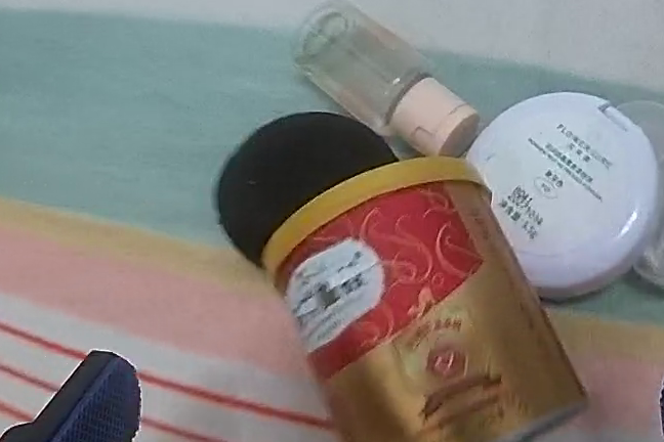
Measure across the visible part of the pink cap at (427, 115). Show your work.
Actual size ~ 2.4 cm
Edges: (401, 96), (468, 146)
Apparent size = sqrt((468 - 401)**2 + (146 - 96)**2) = 84 px
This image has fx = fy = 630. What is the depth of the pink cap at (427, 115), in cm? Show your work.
Depth = focal length * actual size / apparent size = 630 * 2.4 / 84 = 18.0 cm
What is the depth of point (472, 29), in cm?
22.3
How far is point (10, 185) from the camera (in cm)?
19.0
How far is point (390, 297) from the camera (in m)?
0.120
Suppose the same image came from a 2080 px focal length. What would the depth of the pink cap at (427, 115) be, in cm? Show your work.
Depth = focal length * actual size / apparent size = 2080 * 2.4 / 84 = 59.4 cm
